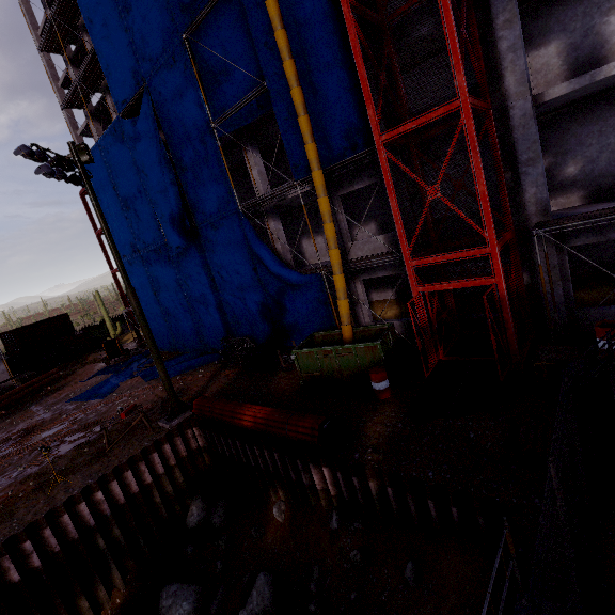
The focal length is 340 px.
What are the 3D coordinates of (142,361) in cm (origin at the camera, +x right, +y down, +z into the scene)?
(-1284, 417, 2690)

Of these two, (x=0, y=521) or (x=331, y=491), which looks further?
(x=0, y=521)

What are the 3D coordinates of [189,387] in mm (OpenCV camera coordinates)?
(-6190, 4154, 18142)

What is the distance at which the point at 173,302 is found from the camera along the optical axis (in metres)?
24.6

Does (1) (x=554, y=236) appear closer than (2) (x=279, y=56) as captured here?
Yes

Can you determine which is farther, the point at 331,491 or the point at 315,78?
the point at 315,78

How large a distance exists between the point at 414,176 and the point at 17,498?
17.1 metres

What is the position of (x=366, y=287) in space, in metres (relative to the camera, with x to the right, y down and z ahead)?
(3.64, -1.23, 20.94)

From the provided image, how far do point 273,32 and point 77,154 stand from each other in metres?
8.49

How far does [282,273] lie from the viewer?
624 inches

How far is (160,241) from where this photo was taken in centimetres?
2284

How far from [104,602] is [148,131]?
69.5 ft

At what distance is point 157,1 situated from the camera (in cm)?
1558

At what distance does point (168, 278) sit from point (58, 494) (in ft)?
48.5

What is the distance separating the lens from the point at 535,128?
1015cm

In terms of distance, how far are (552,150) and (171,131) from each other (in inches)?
710

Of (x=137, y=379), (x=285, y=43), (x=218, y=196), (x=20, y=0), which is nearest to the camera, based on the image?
(x=285, y=43)

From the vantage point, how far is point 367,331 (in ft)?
44.5

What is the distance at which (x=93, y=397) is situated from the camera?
70.1ft

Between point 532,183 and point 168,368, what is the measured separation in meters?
21.0

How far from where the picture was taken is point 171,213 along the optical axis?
20.3 metres

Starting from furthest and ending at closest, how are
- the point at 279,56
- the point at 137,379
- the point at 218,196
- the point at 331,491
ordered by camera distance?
the point at 137,379, the point at 218,196, the point at 279,56, the point at 331,491

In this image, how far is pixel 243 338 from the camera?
19016mm
